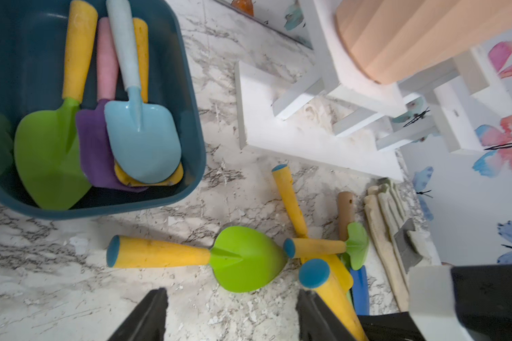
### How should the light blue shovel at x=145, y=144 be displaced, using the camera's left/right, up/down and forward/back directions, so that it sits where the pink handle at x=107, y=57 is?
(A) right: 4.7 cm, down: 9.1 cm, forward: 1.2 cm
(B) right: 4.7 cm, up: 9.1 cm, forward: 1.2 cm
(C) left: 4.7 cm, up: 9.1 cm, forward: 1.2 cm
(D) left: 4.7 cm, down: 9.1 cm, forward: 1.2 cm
C

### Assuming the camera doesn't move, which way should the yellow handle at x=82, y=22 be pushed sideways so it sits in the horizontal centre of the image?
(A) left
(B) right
B

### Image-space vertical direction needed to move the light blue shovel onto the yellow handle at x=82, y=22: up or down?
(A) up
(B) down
A

